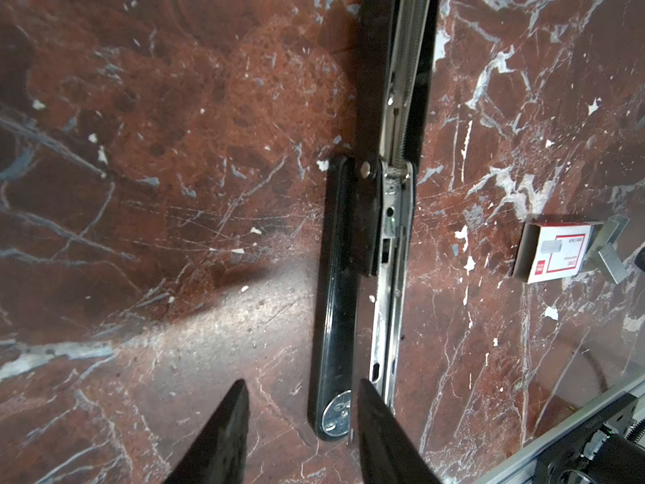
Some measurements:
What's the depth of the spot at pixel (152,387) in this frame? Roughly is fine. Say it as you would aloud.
One hundred fifteen millimetres.

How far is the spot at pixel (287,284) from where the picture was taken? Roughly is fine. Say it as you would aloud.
One hundred thirty-three millimetres.

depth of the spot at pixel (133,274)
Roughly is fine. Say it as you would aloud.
One hundred two millimetres.

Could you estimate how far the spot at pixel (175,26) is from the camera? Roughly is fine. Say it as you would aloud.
Ninety millimetres.

